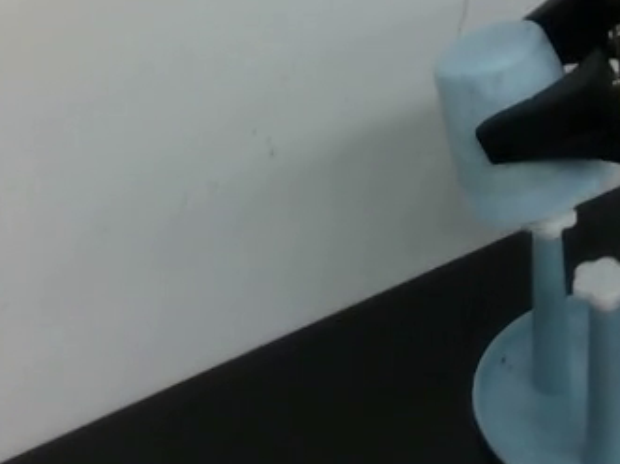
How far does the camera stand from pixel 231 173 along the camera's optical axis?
68.0cm

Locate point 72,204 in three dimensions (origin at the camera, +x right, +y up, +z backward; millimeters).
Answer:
(-132, 15, -633)

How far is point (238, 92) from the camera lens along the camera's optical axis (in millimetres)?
654

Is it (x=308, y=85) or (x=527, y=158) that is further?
(x=308, y=85)

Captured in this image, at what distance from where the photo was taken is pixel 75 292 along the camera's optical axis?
66.2 centimetres

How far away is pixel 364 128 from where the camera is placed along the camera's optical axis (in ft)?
2.353

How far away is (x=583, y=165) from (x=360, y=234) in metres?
0.252

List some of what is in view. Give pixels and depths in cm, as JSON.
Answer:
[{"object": "cup", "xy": [486, 83], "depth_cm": 51.0}, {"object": "stand", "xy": [519, 414], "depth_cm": 67.7}]

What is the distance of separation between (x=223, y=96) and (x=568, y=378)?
0.856ft

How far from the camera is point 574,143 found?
1.641 feet

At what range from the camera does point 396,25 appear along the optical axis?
689mm

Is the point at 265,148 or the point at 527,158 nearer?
the point at 527,158

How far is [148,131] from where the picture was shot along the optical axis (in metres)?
0.636

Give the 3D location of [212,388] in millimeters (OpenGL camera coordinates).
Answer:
(-62, -99, -727)

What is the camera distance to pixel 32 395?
68.2 centimetres

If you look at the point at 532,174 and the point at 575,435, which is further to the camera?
the point at 575,435

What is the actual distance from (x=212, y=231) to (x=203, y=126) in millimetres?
73

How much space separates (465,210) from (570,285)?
0.088 m
